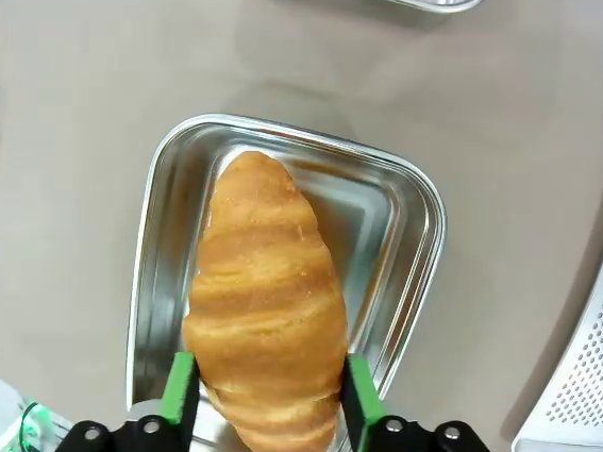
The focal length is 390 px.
> How wide does the hand have to open to take the golden croissant at pixel [267, 306] (cm)?
5.3 centimeters
> Quick one: depth of the steel container at pixel [404, 216] (cm)?
19.8 centimeters
> Say the depth of the golden croissant at pixel [267, 306]. (Unit: cm)
11.8 centimeters
